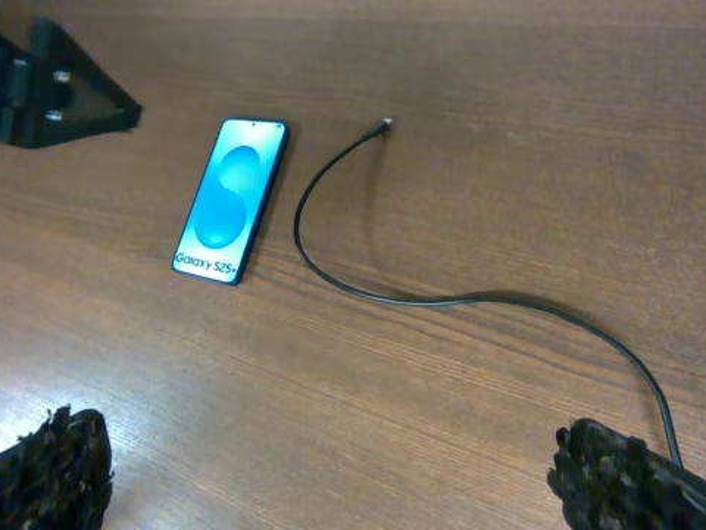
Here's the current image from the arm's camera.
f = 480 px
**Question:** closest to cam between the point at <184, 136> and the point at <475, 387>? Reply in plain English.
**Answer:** That's the point at <475, 387>.

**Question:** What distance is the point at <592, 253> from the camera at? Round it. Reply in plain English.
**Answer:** The depth is 0.34 meters.

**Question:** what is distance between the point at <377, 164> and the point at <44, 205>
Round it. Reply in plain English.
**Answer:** 0.39 meters

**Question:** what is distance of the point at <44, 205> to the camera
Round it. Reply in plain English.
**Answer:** 0.53 meters.

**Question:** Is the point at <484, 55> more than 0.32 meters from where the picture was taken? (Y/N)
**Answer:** Y.

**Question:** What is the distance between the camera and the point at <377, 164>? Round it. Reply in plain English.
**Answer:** The camera is 0.41 meters from the point at <377, 164>.

